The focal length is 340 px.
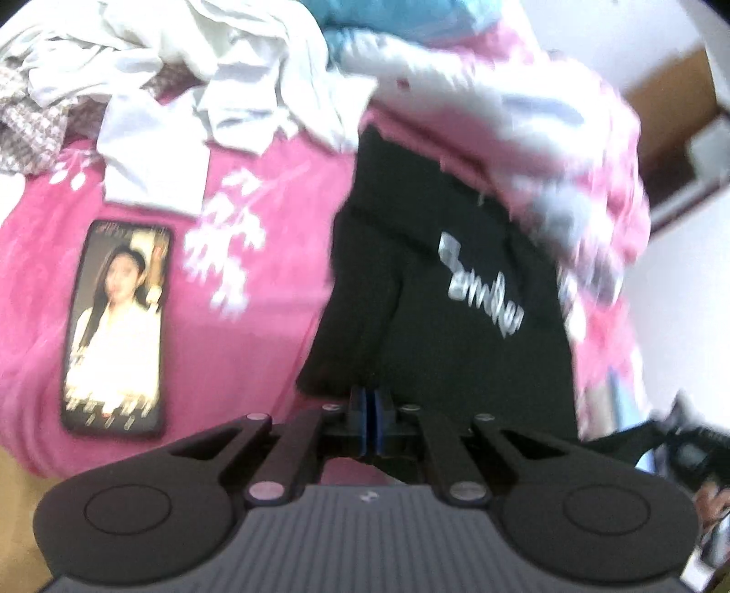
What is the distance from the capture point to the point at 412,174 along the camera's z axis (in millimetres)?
452

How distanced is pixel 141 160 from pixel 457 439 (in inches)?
11.57

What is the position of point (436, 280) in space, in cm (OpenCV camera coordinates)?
(7.8, -3.3, 37.9)

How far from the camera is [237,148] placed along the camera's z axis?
30.5 centimetres

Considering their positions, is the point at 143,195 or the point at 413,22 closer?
the point at 143,195

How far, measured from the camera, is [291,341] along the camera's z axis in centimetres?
25.5

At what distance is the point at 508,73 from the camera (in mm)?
416

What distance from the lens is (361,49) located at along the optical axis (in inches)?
17.55

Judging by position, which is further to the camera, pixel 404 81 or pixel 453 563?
pixel 404 81

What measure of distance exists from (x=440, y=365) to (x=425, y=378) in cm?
2.7

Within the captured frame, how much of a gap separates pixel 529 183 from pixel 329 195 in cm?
42.2

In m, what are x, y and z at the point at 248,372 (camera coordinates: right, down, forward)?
(-0.084, 0.045, 0.227)

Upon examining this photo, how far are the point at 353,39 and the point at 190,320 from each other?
53.2 centimetres

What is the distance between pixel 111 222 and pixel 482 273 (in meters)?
0.43

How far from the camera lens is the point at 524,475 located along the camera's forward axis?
0.197 feet

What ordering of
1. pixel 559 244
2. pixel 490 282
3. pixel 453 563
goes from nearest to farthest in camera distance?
pixel 453 563 → pixel 490 282 → pixel 559 244

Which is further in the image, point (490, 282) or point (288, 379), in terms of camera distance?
point (490, 282)

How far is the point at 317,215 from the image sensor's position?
0.33m

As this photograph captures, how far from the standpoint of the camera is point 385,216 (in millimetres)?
378

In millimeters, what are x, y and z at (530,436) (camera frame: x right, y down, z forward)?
(43, 34, 79)

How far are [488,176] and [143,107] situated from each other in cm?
57.7

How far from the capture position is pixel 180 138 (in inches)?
9.79

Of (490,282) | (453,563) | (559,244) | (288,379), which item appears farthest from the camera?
(559,244)
